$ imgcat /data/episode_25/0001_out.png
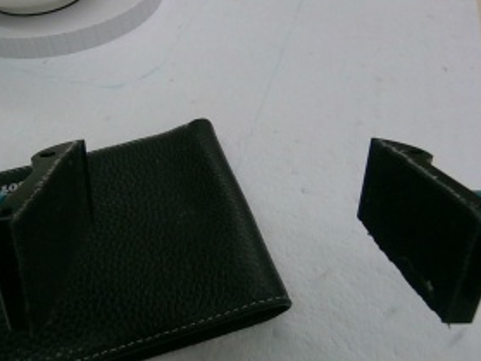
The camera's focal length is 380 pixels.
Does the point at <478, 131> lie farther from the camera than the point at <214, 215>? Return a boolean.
true

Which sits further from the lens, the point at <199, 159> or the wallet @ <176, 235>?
the point at <199, 159>

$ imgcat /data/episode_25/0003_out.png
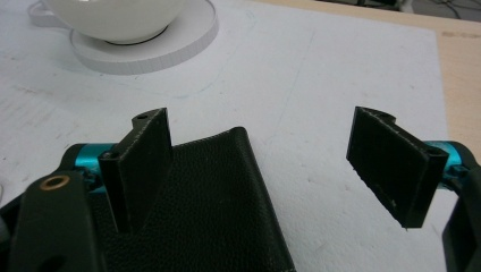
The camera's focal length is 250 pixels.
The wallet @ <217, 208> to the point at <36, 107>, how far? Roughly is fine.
roughly 198 millimetres

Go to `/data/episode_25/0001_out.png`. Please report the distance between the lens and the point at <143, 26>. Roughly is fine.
roughly 264 millimetres

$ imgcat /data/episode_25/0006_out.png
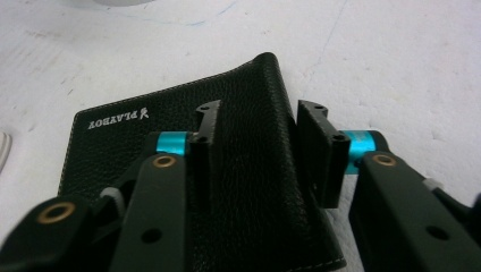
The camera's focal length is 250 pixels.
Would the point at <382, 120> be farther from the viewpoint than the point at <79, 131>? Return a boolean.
false

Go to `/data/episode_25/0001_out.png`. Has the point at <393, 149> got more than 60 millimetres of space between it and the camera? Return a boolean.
true

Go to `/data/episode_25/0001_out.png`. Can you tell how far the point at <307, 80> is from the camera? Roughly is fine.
roughly 230 millimetres

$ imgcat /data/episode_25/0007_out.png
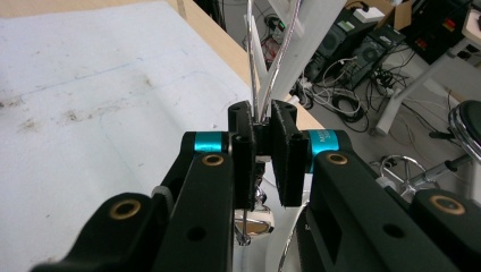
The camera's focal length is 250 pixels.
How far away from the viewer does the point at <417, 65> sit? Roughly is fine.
roughly 2046 millimetres

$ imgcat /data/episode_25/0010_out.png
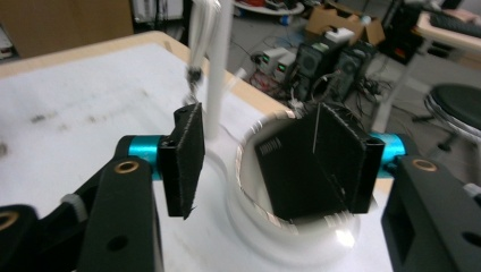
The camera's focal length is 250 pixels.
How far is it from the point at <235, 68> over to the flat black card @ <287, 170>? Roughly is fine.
roughly 1685 millimetres

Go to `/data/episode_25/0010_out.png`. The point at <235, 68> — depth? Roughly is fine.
roughly 1850 millimetres

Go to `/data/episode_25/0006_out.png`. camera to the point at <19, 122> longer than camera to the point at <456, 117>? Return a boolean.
true

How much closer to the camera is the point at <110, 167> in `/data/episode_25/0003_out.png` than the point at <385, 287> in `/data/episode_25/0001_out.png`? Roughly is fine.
80 millimetres

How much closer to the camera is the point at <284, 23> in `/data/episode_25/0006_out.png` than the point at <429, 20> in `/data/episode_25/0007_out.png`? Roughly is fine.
1887 millimetres

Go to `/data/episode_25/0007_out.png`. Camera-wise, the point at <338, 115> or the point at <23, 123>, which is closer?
the point at <23, 123>

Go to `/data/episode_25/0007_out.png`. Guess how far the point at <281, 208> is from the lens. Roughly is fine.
roughly 262 millimetres

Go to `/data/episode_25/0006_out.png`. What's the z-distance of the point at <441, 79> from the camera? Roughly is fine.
roughly 108 millimetres

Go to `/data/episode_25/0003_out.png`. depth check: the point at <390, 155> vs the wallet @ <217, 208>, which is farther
the wallet @ <217, 208>

